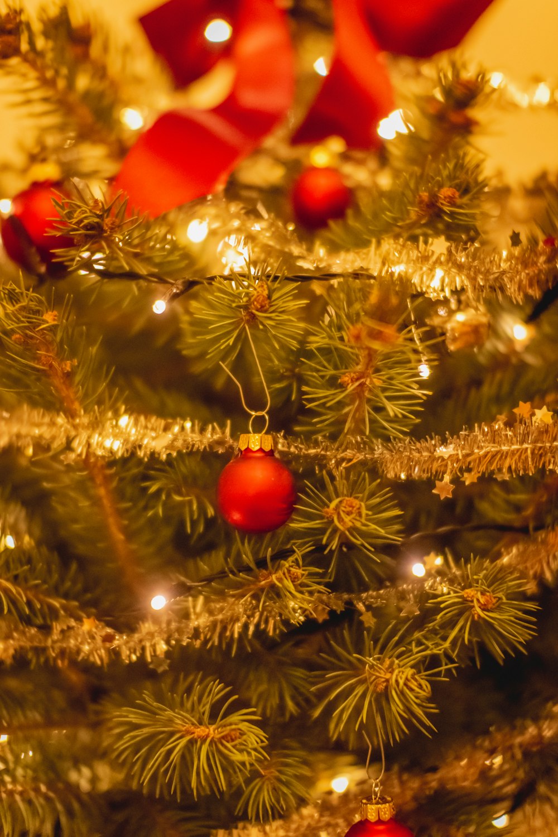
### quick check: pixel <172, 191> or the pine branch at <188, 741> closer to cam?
pine branch at <188, 741>

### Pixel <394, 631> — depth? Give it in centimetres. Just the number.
38.1

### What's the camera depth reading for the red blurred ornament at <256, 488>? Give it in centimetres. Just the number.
32.5

